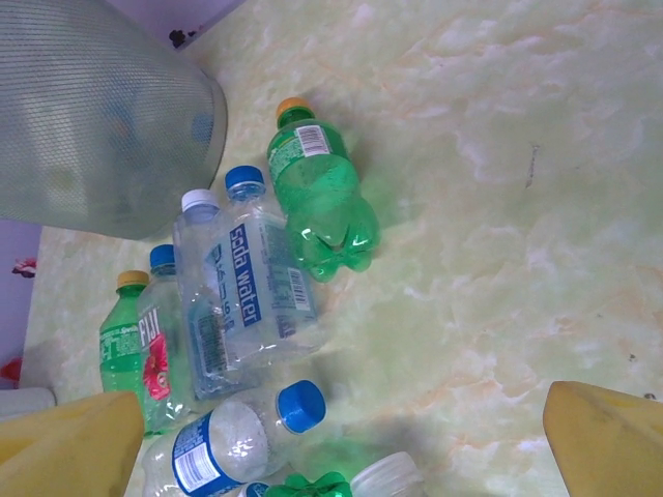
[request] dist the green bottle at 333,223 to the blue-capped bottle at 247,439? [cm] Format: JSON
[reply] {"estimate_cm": 15}
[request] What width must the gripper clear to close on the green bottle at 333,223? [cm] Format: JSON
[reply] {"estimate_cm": 6}
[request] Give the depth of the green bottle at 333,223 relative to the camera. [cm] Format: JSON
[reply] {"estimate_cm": 25}
